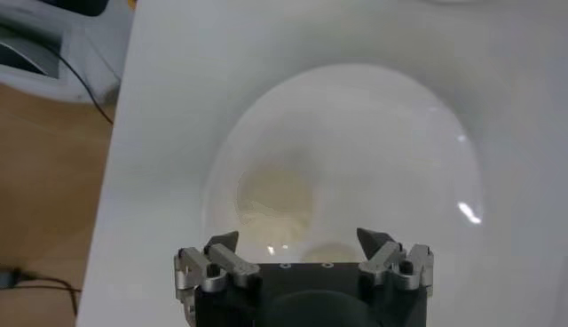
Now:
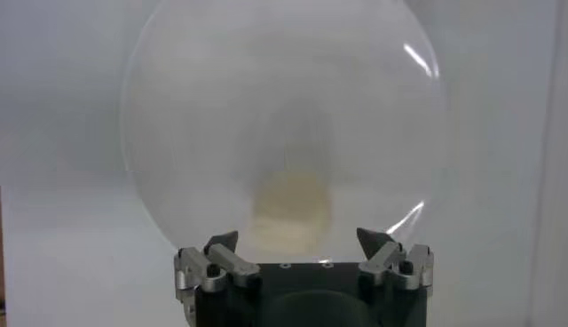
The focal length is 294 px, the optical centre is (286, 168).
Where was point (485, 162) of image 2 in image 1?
[510, 266]
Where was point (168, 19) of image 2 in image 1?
[261, 112]
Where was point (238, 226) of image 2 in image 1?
hidden
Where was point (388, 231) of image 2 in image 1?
hidden
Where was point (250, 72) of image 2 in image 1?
[317, 160]
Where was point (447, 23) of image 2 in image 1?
[496, 138]
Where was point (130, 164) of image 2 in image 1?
[203, 224]
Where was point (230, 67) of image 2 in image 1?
[301, 154]
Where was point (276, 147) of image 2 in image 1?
[326, 226]
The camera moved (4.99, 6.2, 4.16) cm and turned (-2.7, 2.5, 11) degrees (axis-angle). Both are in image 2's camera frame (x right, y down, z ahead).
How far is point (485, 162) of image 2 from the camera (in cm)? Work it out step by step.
Match in image 1: (510, 266)
Lens distortion: small
Corrected for the turn = (510, 266) rotated by (2.7, -2.5, -11) degrees = (501, 207)
Parallax in y = 207 - 162 = 45 px
Pixels from centre = 207 - 168 = 39 px
Depth = (focal length × move down - pixels from centre × move ahead) / parallax = (294 × 6.2 - 39 × 4.16) / 45 = (1822.8 - 162.24) / 45 = 1660.56 / 45 = 36.9 cm
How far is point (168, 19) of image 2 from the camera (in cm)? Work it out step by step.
Match in image 1: (261, 112)
Lens distortion: small
Corrected for the turn = (261, 112) rotated by (2.7, -2.5, -11) degrees = (236, 104)
Parallax in y = 104 - 19 = 85 px
Pixels from centre = 104 - 168 = -64 px
Depth = (focal length × move down - pixels from centre × move ahead) / parallax = (294 × 6.2 - (-64) × 4.16) / 85 = (1822.8 - (-266.24)) / 85 = 2089.04 / 85 = 24.6 cm
